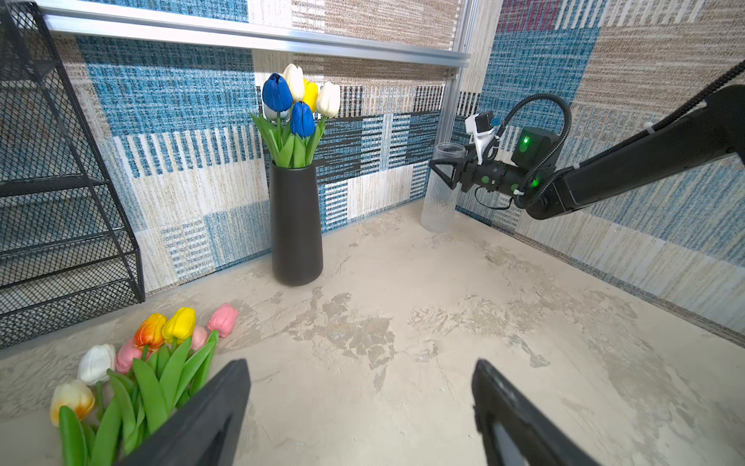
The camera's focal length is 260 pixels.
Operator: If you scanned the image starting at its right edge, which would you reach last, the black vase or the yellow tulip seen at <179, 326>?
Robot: The yellow tulip.
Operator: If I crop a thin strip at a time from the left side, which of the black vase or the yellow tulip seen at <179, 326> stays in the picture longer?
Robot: The black vase.
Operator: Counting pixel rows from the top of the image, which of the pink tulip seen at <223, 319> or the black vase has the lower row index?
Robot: The black vase.
